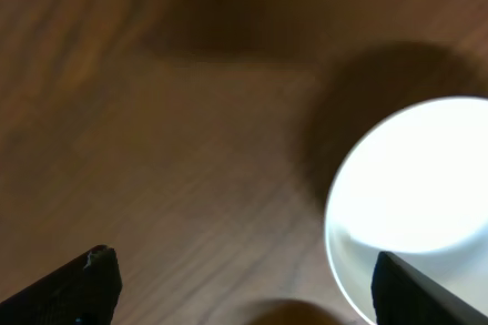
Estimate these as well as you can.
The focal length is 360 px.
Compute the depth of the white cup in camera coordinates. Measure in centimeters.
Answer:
Around 20.7 cm
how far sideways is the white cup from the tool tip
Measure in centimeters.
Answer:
Right by 12.7 cm
